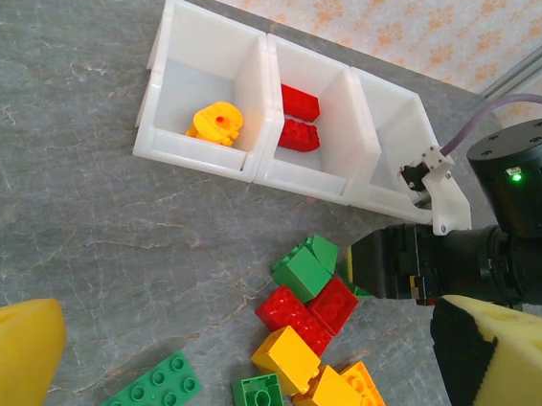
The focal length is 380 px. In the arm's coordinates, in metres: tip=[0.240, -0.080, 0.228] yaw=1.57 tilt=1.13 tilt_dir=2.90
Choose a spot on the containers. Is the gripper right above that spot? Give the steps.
Containers: at (189, 151)
Where the gripper would land: (104, 397)
Error right in the image ≈ 0.032 m
Error up in the image ≈ 0.199 m
Image right, in the arm's axes = (cos(yaw), sin(yaw)) = (cos(1.57), sin(1.57)) = (0.001, 1.000)
Image up, in the arm's axes = (-sin(yaw), cos(yaw)) = (-1.000, 0.001)
Move = error right × image right + error up × image up = 0.032 × (0.001, 1.000) + 0.199 × (-1.000, 0.001) = (-0.199, 0.032) m
New position = tip + move = (0.240, -0.080) + (-0.199, 0.032) = (0.041, -0.048) m
Length of the move = √((-0.199)² + 0.032²) = 0.202 m
Lined up (within 0.02 m)? 0.202 ≥ 0.02, so no
